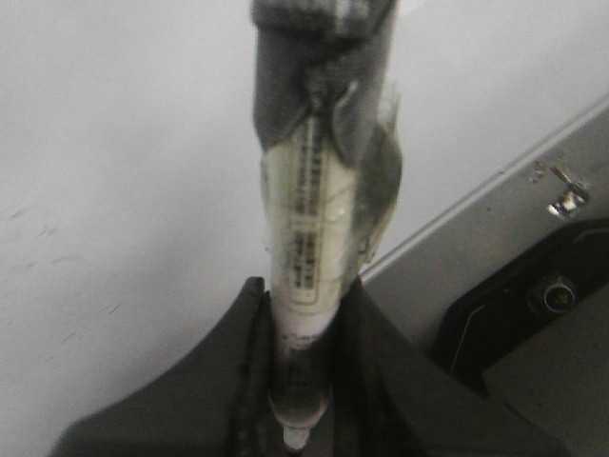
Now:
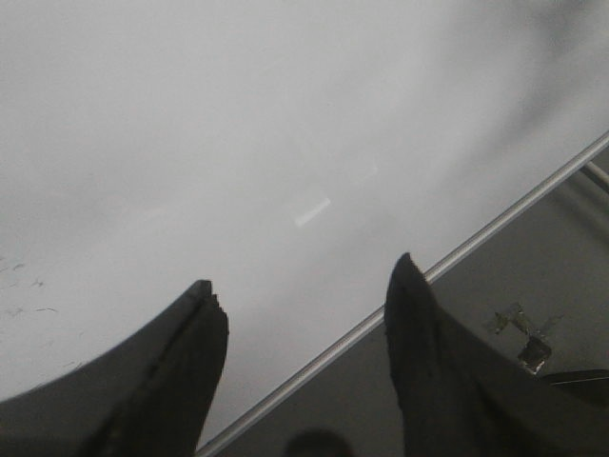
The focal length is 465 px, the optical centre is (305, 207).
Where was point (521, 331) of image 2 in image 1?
[560, 179]
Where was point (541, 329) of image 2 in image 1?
[582, 177]
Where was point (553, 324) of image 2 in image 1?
[595, 171]
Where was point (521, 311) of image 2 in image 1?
[563, 158]
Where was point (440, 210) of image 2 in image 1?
[554, 83]
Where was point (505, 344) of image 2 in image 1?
[541, 192]
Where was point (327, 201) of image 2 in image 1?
[418, 86]
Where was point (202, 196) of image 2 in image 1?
[254, 97]
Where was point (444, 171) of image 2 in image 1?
[574, 30]
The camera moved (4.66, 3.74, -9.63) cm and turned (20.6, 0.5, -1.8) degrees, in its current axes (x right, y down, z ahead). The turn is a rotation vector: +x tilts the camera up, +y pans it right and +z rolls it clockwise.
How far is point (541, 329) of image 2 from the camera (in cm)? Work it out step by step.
Same point in image 1: (582, 177)
Lens distortion: small
Without the rotation = (582, 177) rotated by (-20.6, -0.5, 1.8) degrees = (587, 357)
Shift in x = 587 - 541 = 46 px
Pixels from centre = 587 - 305 = 282 px
Depth = (focal length * move right - pixels from centre * move ahead) / shift = (465 * 4.66 - 282 * (-9.63)) / 46 = (2166.9 - (-2715.66)) / 46 = 4882.56 / 46 = 106.1 cm
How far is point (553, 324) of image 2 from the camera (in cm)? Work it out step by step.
Same point in image 1: (595, 171)
Lens distortion: small
Without the rotation = (595, 171) rotated by (-20.6, -0.5, 1.8) degrees = (600, 351)
Shift in x = 600 - 553 = 47 px
Pixels from centre = 600 - 305 = 295 px
Depth = (focal length * move right - pixels from centre * move ahead) / shift = (465 * 4.66 - 295 * (-9.63)) / 47 = (2166.9 - (-2840.85)) / 47 = 5007.75 / 47 = 106.5 cm
